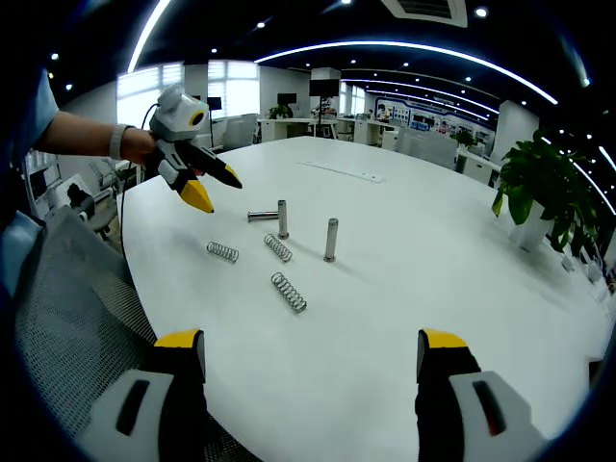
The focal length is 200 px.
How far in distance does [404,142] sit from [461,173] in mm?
1491

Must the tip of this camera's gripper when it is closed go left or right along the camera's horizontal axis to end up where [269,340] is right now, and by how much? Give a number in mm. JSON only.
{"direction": "left", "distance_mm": 44}

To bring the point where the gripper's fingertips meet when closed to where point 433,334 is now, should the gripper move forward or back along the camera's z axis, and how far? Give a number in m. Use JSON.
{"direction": "back", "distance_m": 0.039}

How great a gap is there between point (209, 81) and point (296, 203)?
17.052 ft

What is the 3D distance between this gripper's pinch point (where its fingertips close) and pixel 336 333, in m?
0.069

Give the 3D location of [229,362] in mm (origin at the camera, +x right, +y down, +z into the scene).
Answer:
(-76, 113, 150)

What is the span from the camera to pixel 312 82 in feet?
9.496

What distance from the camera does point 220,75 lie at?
3366 mm

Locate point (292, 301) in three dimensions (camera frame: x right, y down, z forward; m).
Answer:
(-0.021, 0.066, 0.205)

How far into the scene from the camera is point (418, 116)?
5357 mm

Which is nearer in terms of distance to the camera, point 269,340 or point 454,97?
point 269,340

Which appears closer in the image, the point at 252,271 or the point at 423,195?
the point at 252,271

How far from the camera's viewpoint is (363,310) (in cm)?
20.7

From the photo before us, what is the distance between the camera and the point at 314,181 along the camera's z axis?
516 millimetres

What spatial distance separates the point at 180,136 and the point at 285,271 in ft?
0.817

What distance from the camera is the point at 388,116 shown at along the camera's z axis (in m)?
5.891

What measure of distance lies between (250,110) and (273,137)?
179.8 centimetres

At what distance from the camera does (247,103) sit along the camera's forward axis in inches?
168.84

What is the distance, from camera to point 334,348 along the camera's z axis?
0.170 meters

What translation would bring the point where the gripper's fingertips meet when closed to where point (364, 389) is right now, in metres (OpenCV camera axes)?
(0.041, 0.068, 0.010)

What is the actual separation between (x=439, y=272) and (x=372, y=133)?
5710 mm

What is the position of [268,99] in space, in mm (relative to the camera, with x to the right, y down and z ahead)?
(-1224, -3864, 4600)

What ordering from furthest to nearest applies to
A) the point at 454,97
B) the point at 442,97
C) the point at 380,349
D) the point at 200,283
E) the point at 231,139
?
1. the point at 442,97
2. the point at 454,97
3. the point at 231,139
4. the point at 200,283
5. the point at 380,349

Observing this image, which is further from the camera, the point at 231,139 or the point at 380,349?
the point at 231,139

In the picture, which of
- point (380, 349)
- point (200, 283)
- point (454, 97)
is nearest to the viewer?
point (380, 349)

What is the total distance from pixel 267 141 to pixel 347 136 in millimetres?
2985

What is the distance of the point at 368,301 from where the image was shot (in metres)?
0.216
